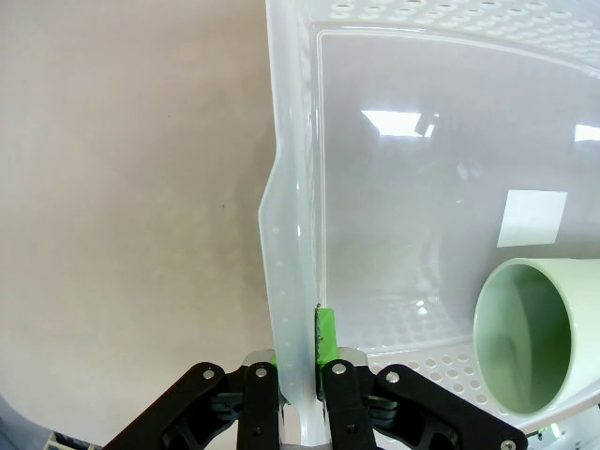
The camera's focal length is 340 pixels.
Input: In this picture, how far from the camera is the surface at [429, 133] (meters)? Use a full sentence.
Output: Along the camera's viewing axis, the surface at [429, 133] is 0.155 m out.
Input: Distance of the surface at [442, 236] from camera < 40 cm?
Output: Yes.
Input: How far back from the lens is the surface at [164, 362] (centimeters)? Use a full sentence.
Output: The surface at [164, 362] sits 22.4 cm from the camera.
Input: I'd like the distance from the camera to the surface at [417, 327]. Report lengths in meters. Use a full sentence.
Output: The camera sees the surface at [417, 327] at a depth of 0.208 m.
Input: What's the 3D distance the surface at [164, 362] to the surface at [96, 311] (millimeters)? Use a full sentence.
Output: The straight-line distance between the surface at [164, 362] and the surface at [96, 311] is 62 mm.
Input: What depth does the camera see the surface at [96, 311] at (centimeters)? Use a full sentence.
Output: The surface at [96, 311] appears at a camera distance of 20.6 cm.
